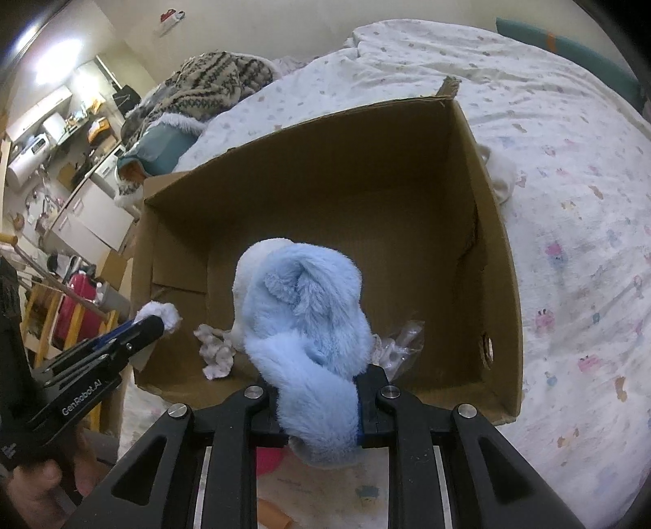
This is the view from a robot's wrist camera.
Side to side, the width of the blue plush toy is about 4.6 cm.
Taking depth into account, the cardboard box located at (492, 228) and the blue plush toy located at (305, 326) are 10.2 cm apart.
